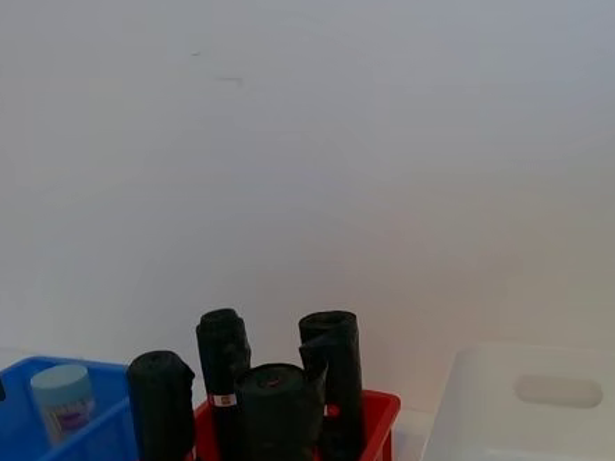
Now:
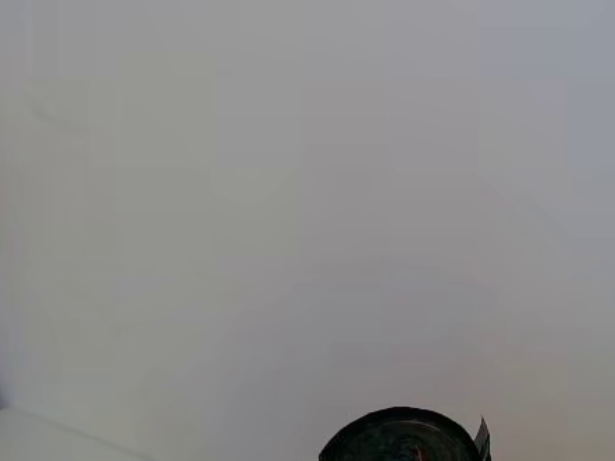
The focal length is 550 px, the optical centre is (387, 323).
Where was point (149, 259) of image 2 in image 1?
[55, 172]
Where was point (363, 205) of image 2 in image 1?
[246, 102]
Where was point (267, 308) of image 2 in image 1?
[174, 202]
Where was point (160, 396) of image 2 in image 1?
[85, 298]
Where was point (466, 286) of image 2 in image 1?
[336, 160]
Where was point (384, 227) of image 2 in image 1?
[265, 119]
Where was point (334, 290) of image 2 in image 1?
[230, 178]
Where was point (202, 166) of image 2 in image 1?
[95, 79]
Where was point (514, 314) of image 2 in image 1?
[374, 178]
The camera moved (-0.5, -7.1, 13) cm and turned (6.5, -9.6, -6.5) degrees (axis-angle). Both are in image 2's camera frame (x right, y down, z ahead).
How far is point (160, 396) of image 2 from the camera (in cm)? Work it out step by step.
Match in image 1: (85, 298)
Lens distortion: small
Without the rotation = (85, 298) rotated by (-6.5, 9.6, 6.5) degrees = (197, 333)
Shift in y = 333 - 396 = -63 px
Pixels from centre = 333 - 323 = 10 px
Depth = (focal length * move down - pixels from centre * move ahead) / shift = (550 * (-7.1) - 10 * 13) / (-63) = (-3905 - 130) / (-63) = -4035 / (-63) = 64.0 cm
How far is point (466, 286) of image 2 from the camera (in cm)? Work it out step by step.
Match in image 1: (336, 160)
Lens distortion: small
Without the rotation = (336, 160) rotated by (-6.5, 9.6, 6.5) degrees = (443, 226)
Shift in y = 226 - 286 = -60 px
Pixels from centre = 226 - 323 = -97 px
Depth = (focal length * move down - pixels from centre * move ahead) / shift = (550 * (-7.1) - (-97) * 13) / (-60) = (-3905 - (-1261)) / (-60) = -2644 / (-60) = 44.1 cm
